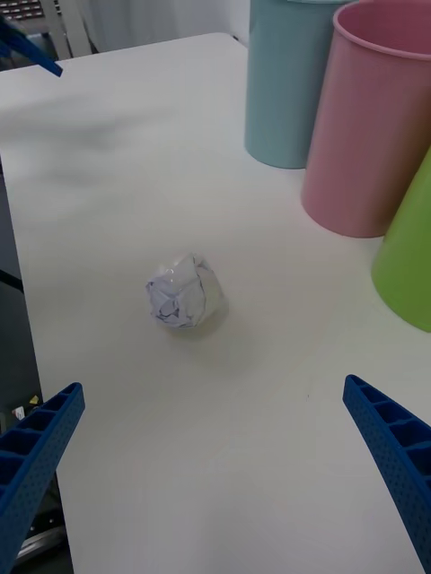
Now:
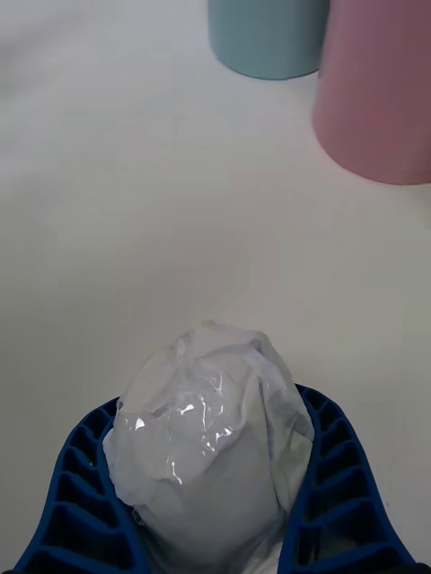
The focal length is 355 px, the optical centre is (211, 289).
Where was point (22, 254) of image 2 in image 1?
[103, 239]
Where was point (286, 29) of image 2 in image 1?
[291, 141]
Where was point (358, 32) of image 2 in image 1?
[324, 147]
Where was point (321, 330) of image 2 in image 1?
[287, 308]
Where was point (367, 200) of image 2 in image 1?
[328, 243]
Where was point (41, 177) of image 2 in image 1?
[123, 199]
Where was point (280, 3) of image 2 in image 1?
[289, 127]
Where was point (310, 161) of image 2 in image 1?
[296, 217]
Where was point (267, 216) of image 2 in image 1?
[263, 242]
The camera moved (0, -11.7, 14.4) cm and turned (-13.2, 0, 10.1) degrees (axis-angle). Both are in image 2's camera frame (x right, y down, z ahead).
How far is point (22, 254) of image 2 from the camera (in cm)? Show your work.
Same point in image 1: (103, 239)
Lens distortion: small
Without the rotation = (103, 239) rotated by (13.2, 0, -10.1) degrees = (82, 173)
Disparity in y = 173 - 254 = -81 px
Pixels from centre = 173 - 289 = -116 px
Depth = (focal length × move down - pixels from centre × move ahead) / disparity = (355 × (-11.7) - (-116) × 14.4) / (-81) = (-4153.5 - (-1670.4)) / (-81) = -2483.1 / (-81) = 30.7 cm
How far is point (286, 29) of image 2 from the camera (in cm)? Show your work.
Same point in image 1: (291, 141)
Lens distortion: too large to triangulate
Depth ≈ 31.6 cm
